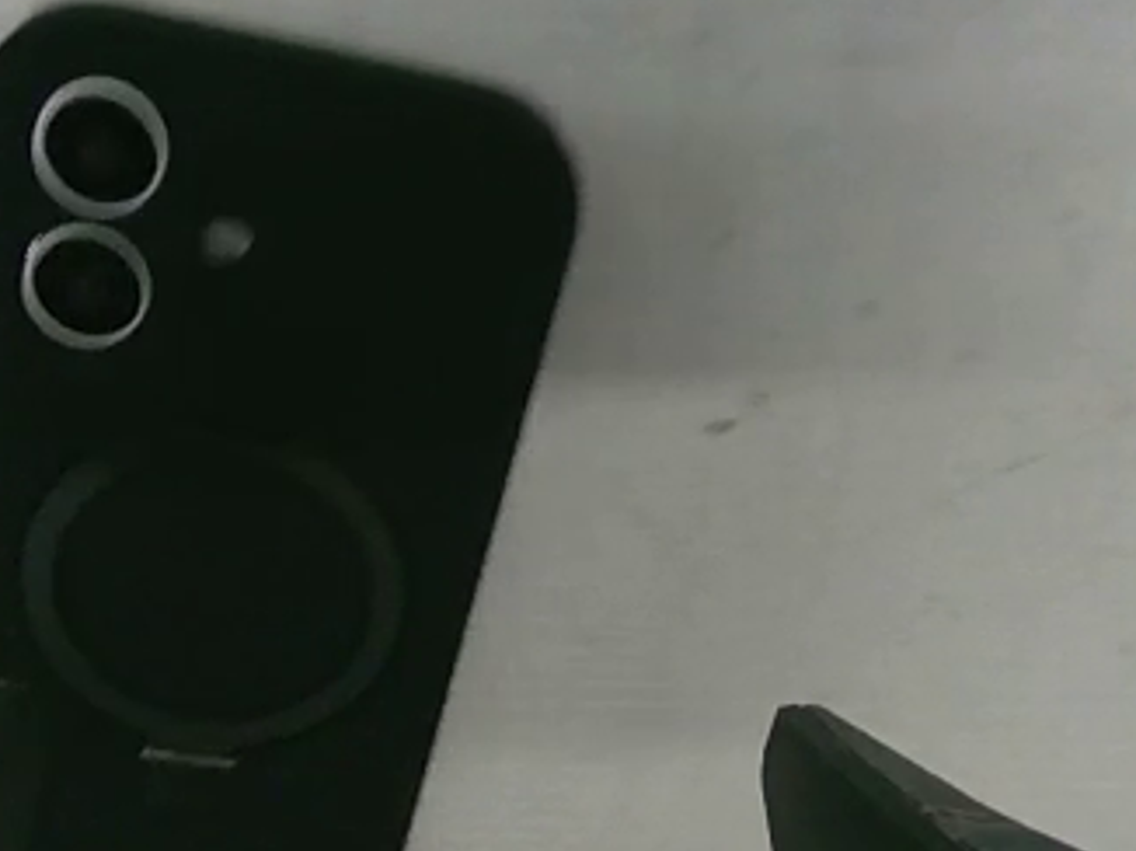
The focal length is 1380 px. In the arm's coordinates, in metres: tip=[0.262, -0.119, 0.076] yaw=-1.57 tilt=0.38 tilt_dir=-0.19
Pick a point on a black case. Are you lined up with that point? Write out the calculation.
Black case: at (249, 552)
Going straight down, the gripper lands at: (386, 500)
Error right in the image ~ -0.020 m
Error up in the image ~ -0.008 m
Image right, in the arm's axes = (cos(yaw), sin(yaw)) = (cos(-1.57), sin(-1.57)) = (0.001, -1.000)
Image up, in the arm's axes = (-sin(yaw), cos(yaw)) = (1.000, 0.001)
Move = error right * image right + error up * image up = -0.020 * (0.001, -1.000) + (-0.008) * (1.000, 0.001) = (-0.008, 0.020) m
Goal = tip + move = (0.262, -0.119) + (-0.008, 0.020) = (0.254, -0.099) m
Distance to move = sqrt((-0.008)**2 + 0.020**2) = 0.022 m
Lined up (within 0.02 m)? 0.022 >= 0.02, so no
